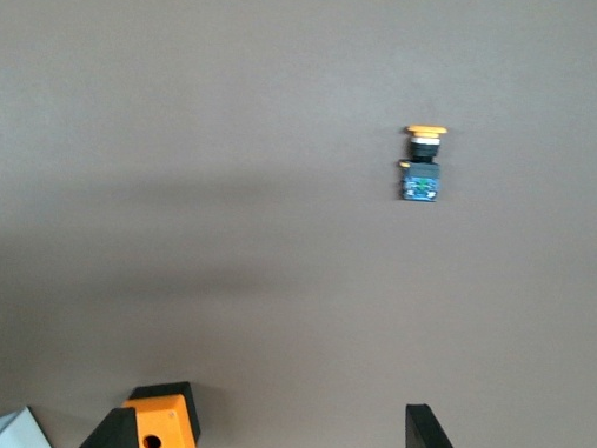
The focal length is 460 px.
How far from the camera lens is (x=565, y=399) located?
54.4 cm

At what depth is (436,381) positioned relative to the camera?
21.40 inches

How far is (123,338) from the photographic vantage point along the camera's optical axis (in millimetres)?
543

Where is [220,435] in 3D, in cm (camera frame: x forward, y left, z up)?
(56.5, 9.9, -27.0)

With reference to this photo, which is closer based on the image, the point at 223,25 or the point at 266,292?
the point at 223,25

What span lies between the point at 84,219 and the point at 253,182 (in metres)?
0.199

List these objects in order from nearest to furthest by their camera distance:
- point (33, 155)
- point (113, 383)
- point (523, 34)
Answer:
point (523, 34) < point (33, 155) < point (113, 383)

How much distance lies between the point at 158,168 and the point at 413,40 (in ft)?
0.993

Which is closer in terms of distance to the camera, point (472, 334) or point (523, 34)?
point (523, 34)

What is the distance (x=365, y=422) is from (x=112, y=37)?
528mm

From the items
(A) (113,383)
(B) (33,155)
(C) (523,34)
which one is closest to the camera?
(C) (523,34)

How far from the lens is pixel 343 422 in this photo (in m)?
0.557

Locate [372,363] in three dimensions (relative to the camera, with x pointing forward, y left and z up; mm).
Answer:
(542, -90, -170)

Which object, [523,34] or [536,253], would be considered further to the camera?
[536,253]

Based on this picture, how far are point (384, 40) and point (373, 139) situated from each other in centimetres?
10.0

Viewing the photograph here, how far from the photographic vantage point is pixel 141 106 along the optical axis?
49.5 centimetres

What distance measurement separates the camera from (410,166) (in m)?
0.474

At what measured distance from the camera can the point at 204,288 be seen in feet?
1.739

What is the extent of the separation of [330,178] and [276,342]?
20.5cm

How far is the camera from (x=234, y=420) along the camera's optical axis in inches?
22.07

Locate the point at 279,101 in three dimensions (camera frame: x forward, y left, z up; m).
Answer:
(0.490, 0.020, 0.129)

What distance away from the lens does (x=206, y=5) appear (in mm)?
475

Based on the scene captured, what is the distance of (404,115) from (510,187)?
142 millimetres
